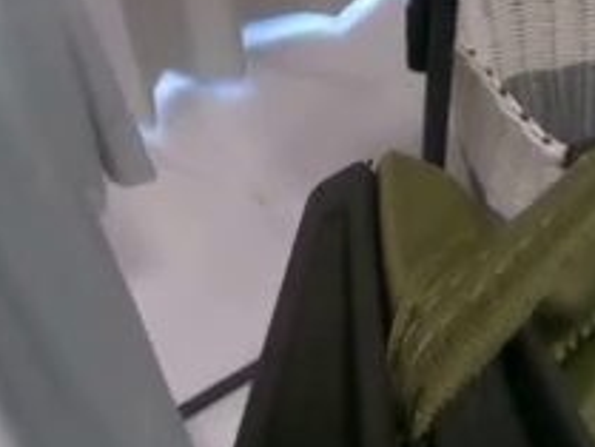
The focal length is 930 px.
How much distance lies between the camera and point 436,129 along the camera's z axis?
89.0 centimetres

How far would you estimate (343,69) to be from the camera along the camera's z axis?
1527mm

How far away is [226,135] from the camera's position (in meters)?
1.44

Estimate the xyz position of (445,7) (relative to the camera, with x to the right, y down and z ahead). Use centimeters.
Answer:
(12.6, -18.4, 79.1)

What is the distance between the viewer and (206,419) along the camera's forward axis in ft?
3.65

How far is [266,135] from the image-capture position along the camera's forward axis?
143.6cm

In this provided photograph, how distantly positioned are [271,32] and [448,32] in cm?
79.2

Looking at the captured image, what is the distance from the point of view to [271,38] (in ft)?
5.15

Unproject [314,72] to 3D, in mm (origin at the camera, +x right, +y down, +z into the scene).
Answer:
(28, -248, 1526)

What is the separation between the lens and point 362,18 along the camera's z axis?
160.7cm

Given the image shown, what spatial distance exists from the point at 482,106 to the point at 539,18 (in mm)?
203

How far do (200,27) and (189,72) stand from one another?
0.294 feet

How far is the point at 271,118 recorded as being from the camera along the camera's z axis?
1.46m

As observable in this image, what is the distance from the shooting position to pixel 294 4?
5.075 ft

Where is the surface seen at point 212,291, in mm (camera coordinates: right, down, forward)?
(-114, 91, 1244)
